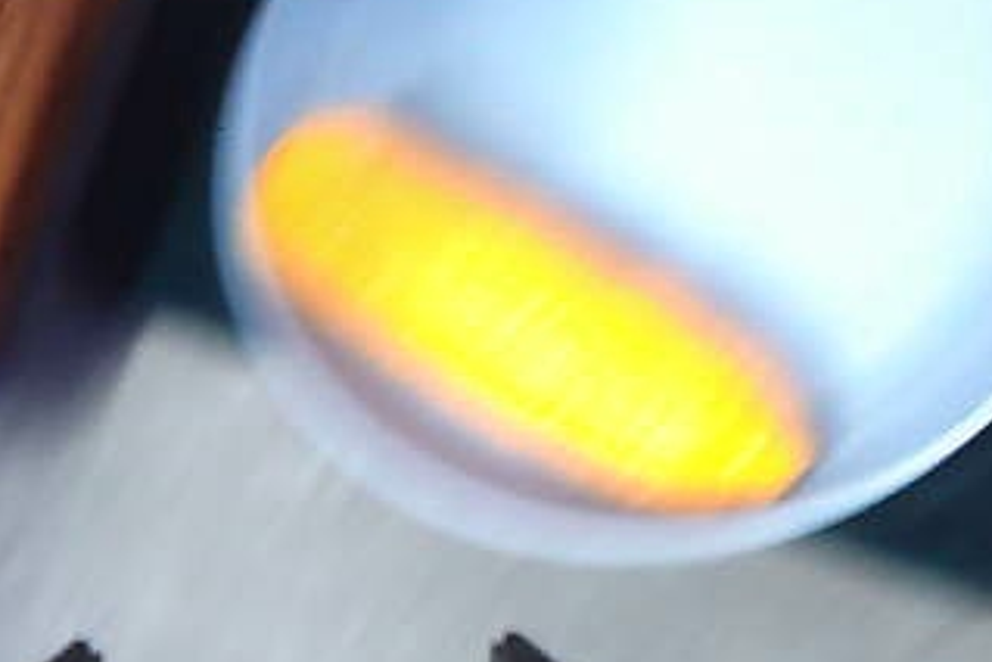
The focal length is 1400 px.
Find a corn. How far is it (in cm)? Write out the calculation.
Pixel: (492, 303)
Opposite edges: (262, 163), (789, 488)
Span in the image = √((789 − 262)² + (488 − 163)²) = 619 px
True span ≈ 13.4 cm
Depth = focal length × true span / span in the image = 1400 × 13.4 / 619 = 30.3 cm
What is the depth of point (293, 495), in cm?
35.8
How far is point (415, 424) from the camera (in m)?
0.327
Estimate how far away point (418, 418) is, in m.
0.330
